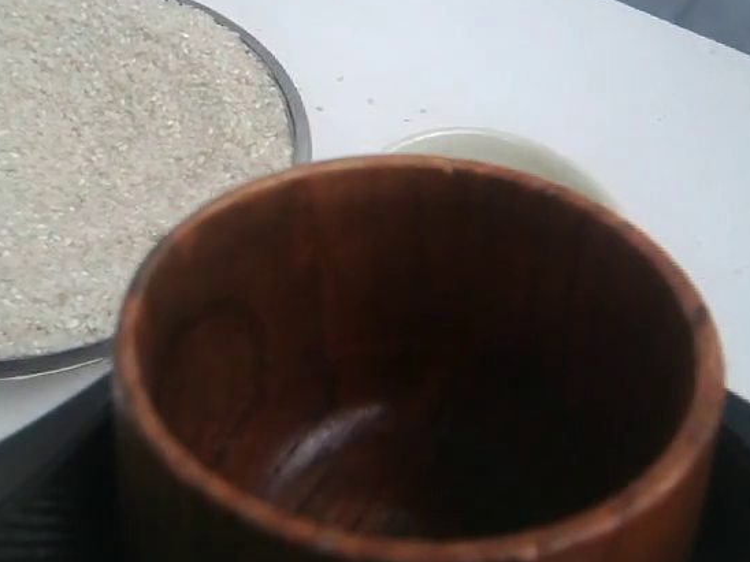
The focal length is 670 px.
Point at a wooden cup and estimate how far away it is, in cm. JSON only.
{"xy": [407, 376], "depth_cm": 12.4}
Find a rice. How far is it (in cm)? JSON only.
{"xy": [108, 107], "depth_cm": 33.9}
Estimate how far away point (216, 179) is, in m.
0.306
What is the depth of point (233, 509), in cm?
6.3
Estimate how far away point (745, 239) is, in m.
0.378
